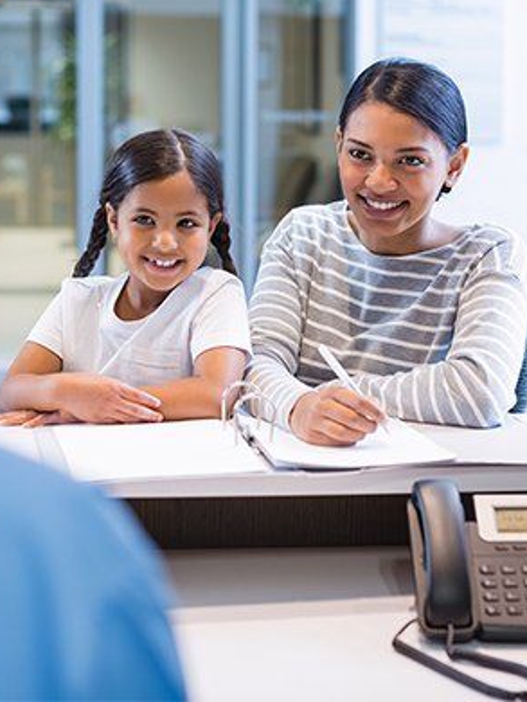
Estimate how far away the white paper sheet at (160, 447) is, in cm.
213.8
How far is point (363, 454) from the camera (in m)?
2.12
